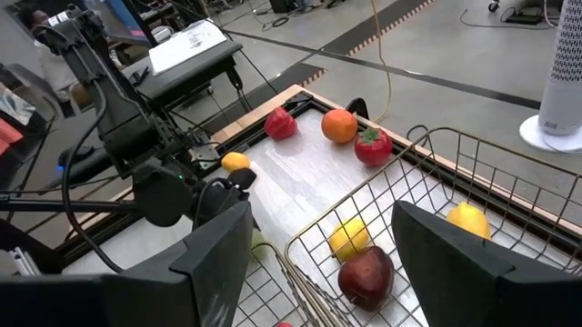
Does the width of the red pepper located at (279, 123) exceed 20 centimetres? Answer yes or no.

no

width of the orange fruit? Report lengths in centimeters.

7.7

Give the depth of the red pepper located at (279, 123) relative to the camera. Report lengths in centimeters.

74.5

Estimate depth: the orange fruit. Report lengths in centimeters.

63.0

